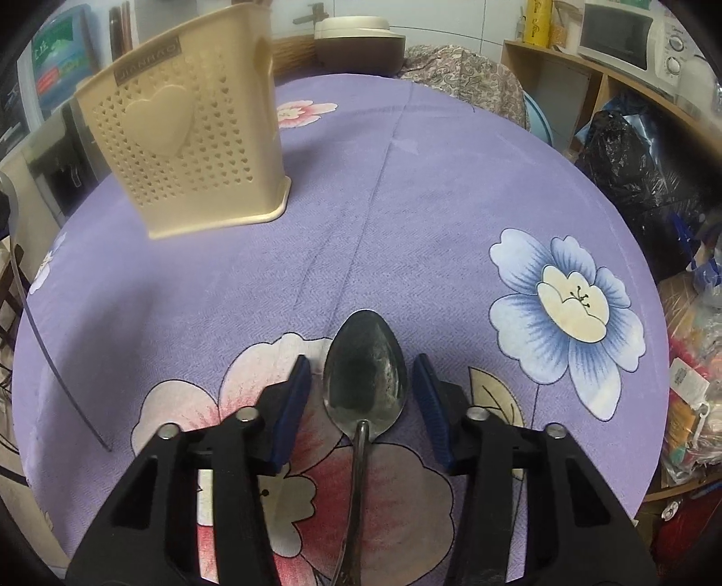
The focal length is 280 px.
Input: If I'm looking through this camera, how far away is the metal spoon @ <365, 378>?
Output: 112 millimetres.
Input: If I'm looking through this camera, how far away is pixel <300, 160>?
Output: 250 millimetres.
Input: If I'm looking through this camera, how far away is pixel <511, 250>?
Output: 173 millimetres.
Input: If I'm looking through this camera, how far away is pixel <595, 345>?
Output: 127 millimetres.
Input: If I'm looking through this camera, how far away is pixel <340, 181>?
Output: 221 millimetres.
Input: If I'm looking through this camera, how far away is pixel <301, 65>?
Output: 607 millimetres.
